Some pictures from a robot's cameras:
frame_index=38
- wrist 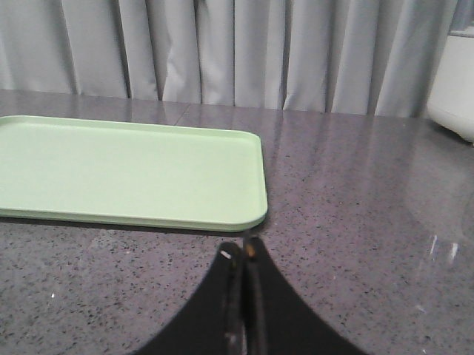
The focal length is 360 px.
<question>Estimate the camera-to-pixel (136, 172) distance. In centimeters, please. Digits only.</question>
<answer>40.3</answer>
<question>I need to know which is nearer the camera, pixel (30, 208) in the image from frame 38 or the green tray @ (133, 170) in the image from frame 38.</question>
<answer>pixel (30, 208) in the image from frame 38</answer>
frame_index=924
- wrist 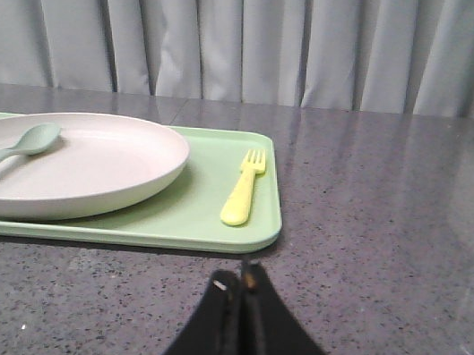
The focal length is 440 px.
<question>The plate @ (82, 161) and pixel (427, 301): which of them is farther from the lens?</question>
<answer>plate @ (82, 161)</answer>
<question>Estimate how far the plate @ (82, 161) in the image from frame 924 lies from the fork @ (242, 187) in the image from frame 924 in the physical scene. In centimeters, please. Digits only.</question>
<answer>16.8</answer>
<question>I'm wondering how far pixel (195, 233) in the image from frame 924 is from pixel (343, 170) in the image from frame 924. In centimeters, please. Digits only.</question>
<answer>21.6</answer>
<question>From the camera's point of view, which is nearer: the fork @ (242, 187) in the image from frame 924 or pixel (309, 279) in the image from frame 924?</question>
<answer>pixel (309, 279) in the image from frame 924</answer>
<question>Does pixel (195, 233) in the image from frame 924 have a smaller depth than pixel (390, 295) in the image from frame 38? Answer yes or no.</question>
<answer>no</answer>
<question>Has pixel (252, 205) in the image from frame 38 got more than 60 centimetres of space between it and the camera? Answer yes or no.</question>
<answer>no</answer>
